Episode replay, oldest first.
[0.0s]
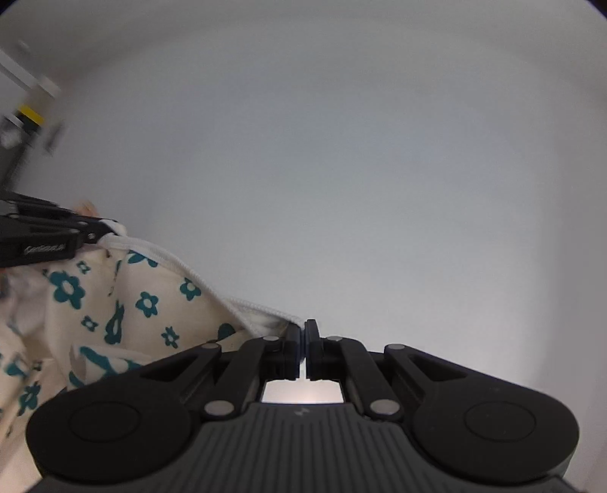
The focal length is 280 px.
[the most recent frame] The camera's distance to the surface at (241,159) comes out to 47.8 cm.
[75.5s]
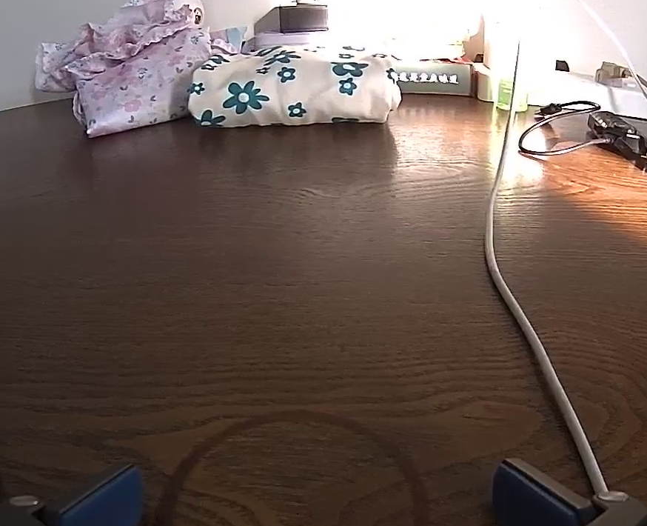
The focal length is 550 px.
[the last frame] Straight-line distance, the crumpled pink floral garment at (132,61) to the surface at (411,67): 28.9 cm.
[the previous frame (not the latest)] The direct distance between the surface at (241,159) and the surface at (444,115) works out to 38.5 cm.
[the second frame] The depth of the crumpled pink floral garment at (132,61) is 51.1 cm.
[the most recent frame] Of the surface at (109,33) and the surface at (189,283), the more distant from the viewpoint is the surface at (109,33).
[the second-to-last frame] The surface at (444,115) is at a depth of 43.4 cm.
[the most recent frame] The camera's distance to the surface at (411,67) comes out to 57.1 cm.
